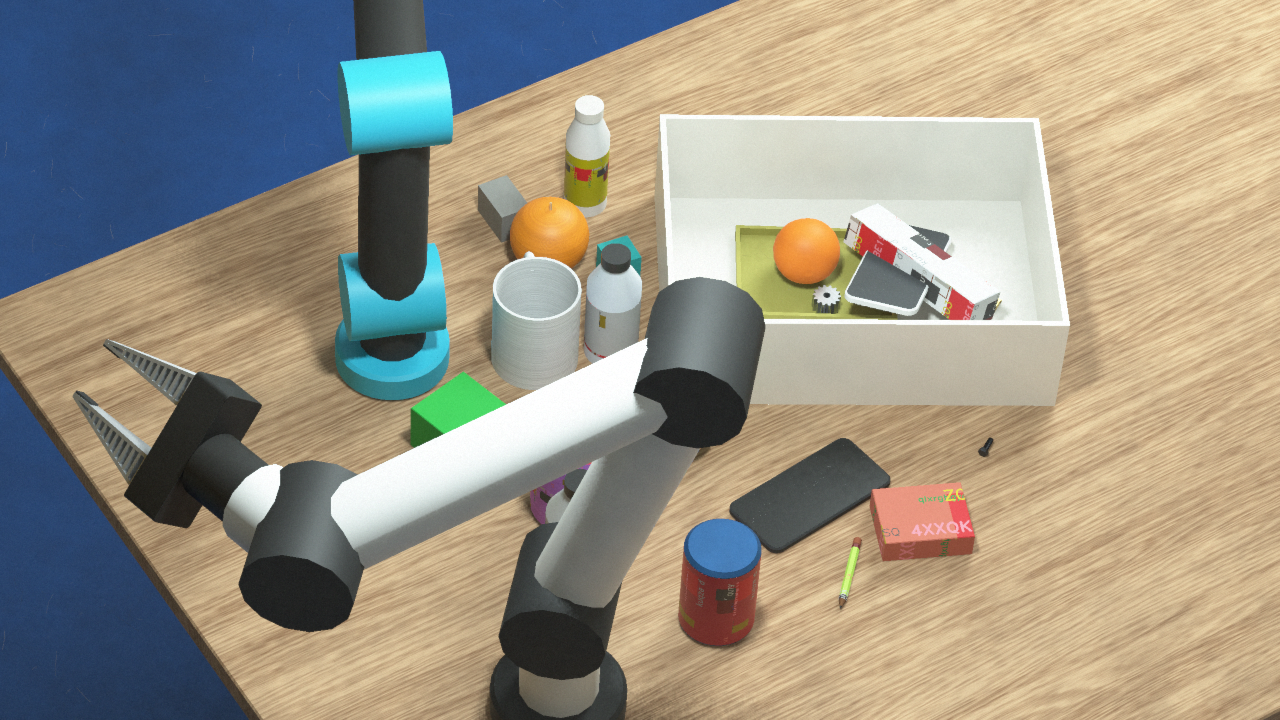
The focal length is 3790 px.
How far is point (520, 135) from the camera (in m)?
4.110
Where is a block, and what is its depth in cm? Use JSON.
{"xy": [499, 205], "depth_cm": 398.2}
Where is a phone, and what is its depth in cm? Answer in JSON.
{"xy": [809, 495], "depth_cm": 376.6}
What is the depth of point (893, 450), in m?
3.822
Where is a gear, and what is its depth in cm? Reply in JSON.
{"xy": [826, 300], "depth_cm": 392.8}
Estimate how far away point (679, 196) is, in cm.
404.9
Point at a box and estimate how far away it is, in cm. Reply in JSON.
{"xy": [921, 521], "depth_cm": 372.3}
